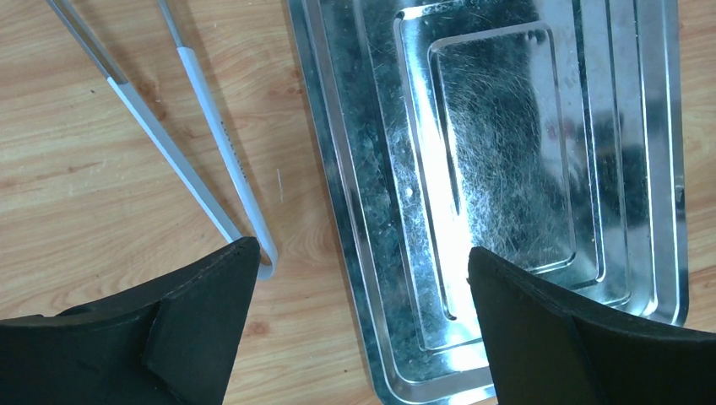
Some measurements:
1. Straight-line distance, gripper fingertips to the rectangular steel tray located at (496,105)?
Roughly 16.4 cm
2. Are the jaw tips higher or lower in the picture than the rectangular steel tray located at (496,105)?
Lower
